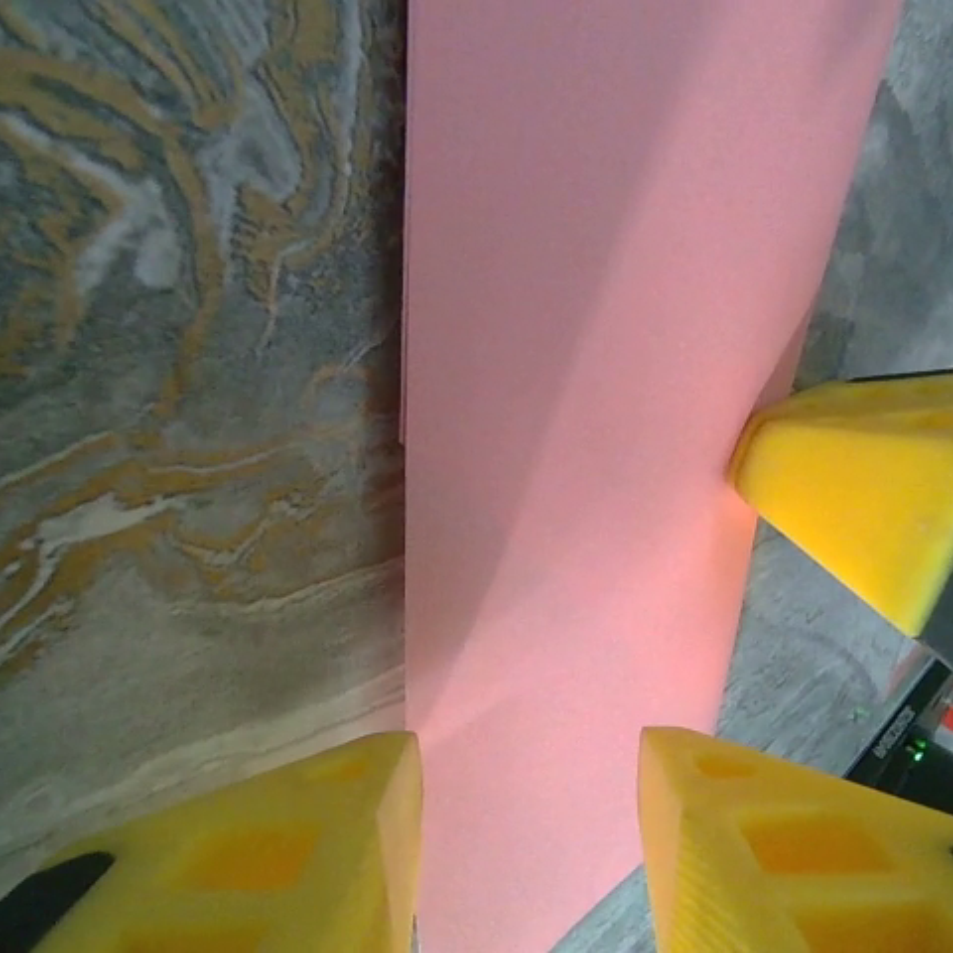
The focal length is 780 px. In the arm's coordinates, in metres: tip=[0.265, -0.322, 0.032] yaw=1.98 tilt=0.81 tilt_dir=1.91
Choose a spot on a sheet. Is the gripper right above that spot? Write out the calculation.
Sheet: at (604, 358)
Where the gripper would land: (426, 694)
Gap right in the image ~ 0.033 m
Gap up in the image ~ 0.038 m
Image right, in the arm's axes = (cos(yaw), sin(yaw)) = (cos(1.98), sin(1.98)) = (-0.398, 0.917)
Image up, in the arm's axes = (-sin(yaw), cos(yaw)) = (-0.917, -0.398)
Move = gap right * image right + gap up * image up = 0.033 * (-0.398, 0.917) + 0.038 * (-0.917, -0.398) = (-0.048, 0.015) m
Goal = tip + move = (0.265, -0.322) + (-0.048, 0.015) = (0.217, -0.307) m
Length of the move = sqrt((-0.048)**2 + 0.015**2) = 0.050 m
Lined up (within 0.02 m)? 0.050 >= 0.02, so no
